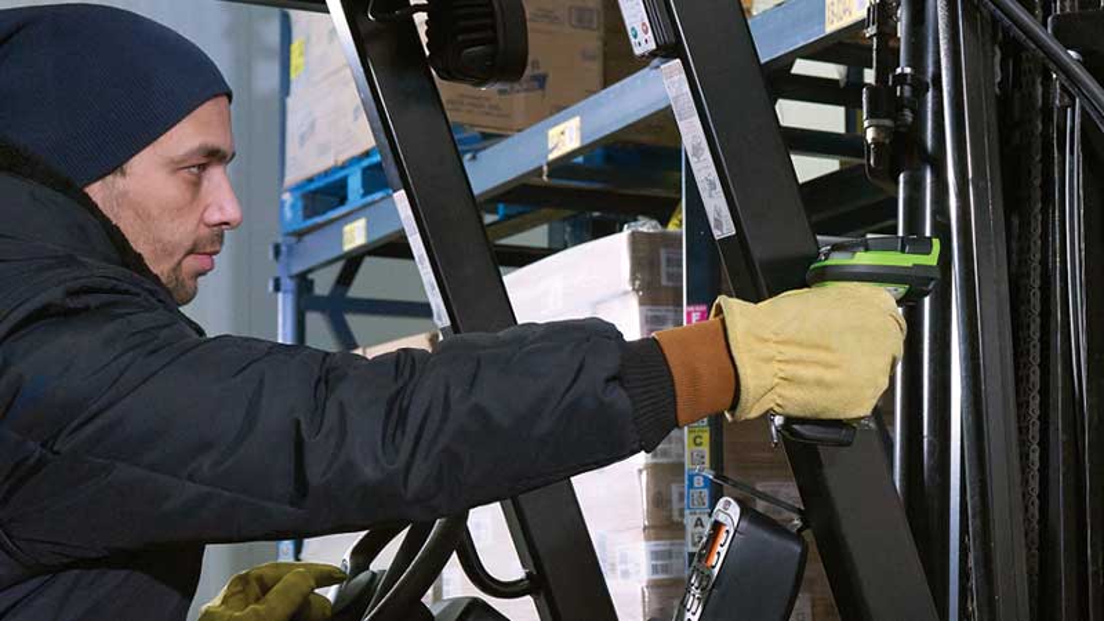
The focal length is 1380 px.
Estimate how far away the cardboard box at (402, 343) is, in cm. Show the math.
Endpoints: (353, 352), (439, 339)
Real span ≈ 29.4 cm
Apparent span = √((439 - 353)² + (352 - 339)²) = 87 px
Distance = focal length × real span / apparent span = 1380 × 29.4 / 87 = 466.3 cm
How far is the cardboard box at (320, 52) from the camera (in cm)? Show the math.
Endpoints: (290, 11), (290, 93)
Real span ≈ 32.6 cm
Apparent span = 93 - 11 = 82 px
Distance = focal length × real span / apparent span = 1380 × 32.6 / 82 = 548.6 cm
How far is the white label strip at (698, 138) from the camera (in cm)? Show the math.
Endpoints: (669, 61), (725, 237)
Real span ≈ 21.7 cm
Apparent span = √((725 - 669)² + (237 - 61)²) = 185 px
Distance = focal length × real span / apparent span = 1380 × 21.7 / 185 = 161.9 cm
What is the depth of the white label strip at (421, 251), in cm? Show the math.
Endpoints: (398, 190), (444, 327)
Real span ≈ 22.6 cm
Apparent span = √((444 - 398)² + (327 - 190)²) = 145 px
Distance = focal length × real span / apparent span = 1380 × 22.6 / 145 = 215.1 cm
